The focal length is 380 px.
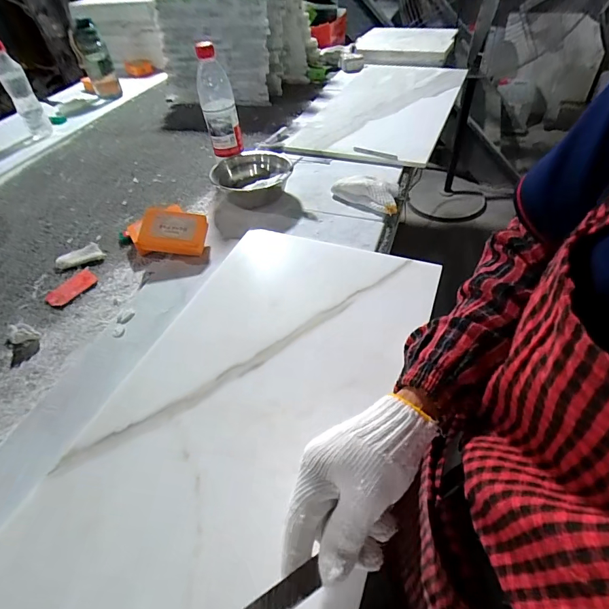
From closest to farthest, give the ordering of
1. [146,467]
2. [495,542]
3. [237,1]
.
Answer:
[495,542] → [146,467] → [237,1]

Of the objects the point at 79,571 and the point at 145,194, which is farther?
the point at 145,194

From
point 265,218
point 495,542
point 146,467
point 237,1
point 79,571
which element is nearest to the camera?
point 495,542

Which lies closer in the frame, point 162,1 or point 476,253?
point 162,1

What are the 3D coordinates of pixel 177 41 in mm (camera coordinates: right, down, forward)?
(-359, -743, 1084)

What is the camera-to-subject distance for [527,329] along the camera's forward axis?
213 millimetres

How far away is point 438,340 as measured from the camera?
12.22 inches

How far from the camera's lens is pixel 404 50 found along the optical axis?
122.7 centimetres

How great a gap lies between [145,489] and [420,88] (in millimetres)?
1094

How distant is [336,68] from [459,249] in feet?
3.882

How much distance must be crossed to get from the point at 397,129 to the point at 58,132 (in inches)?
36.01

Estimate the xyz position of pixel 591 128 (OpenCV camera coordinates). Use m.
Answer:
(0.183, -0.112, 0.244)

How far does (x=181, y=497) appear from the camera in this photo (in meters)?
0.340

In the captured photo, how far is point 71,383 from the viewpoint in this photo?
0.450 m

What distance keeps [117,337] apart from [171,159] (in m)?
0.559

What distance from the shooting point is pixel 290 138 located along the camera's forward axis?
860 mm

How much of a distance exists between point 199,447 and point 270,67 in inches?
43.75

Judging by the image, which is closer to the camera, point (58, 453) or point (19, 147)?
point (58, 453)

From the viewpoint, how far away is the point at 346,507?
0.259 metres

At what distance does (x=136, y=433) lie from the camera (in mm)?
387

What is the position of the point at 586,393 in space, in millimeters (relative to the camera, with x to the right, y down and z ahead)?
(120, 38, 164)

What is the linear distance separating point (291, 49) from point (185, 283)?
3.221 ft

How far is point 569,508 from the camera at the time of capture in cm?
17.8
